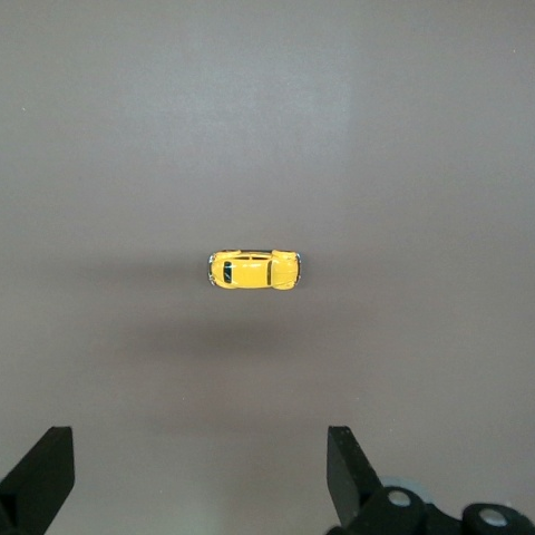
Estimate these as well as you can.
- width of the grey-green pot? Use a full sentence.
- I can't tell, because I don't see any grey-green pot.
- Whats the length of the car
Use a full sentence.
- From one end to the other, the car is roughly 4.3 inches.
